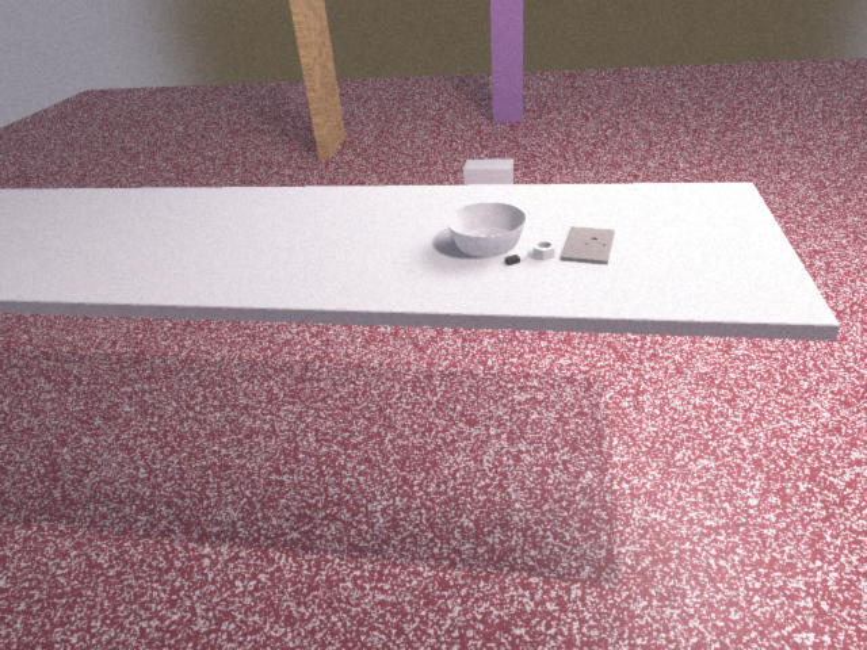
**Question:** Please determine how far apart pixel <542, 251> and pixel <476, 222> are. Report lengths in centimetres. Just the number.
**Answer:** 18.1

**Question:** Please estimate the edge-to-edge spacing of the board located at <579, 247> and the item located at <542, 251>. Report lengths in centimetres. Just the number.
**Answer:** 1.1

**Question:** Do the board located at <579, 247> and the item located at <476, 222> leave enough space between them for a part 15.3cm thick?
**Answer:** no

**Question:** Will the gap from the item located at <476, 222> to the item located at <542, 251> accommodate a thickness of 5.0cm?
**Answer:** no

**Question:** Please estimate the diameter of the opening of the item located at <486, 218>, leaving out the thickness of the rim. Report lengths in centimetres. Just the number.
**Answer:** 14.5

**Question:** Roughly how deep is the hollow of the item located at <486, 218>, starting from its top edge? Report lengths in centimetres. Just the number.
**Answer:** 4.7

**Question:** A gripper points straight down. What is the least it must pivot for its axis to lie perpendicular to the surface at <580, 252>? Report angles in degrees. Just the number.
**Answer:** 2

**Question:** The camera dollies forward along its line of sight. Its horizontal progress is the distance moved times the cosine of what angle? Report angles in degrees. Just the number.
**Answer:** 35

